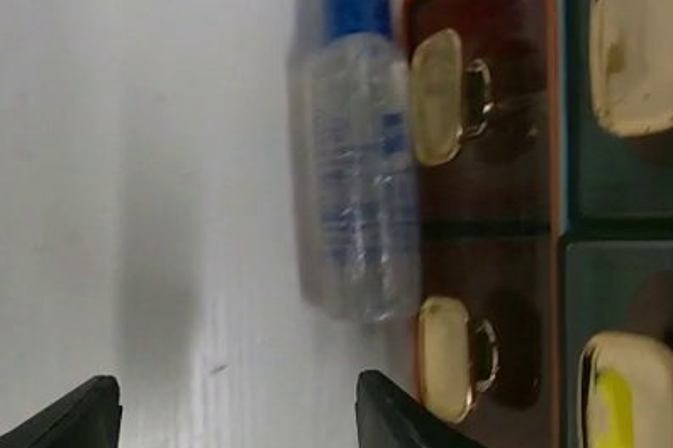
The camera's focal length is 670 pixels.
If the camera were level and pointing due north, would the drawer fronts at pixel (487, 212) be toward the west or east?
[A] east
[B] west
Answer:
[A]
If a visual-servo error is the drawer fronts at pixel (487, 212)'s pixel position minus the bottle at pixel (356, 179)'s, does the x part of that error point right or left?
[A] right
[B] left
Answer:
[A]
